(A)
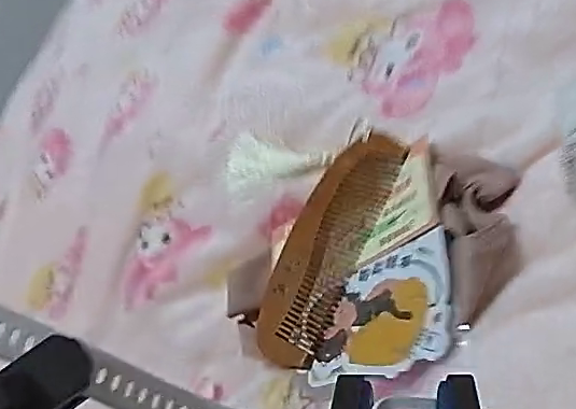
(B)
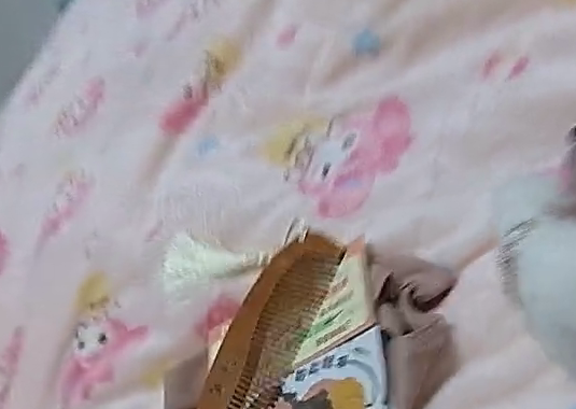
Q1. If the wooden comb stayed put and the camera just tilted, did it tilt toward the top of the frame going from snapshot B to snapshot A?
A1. no

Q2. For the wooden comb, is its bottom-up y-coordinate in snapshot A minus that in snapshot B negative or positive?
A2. positive

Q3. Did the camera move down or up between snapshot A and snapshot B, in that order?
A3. up

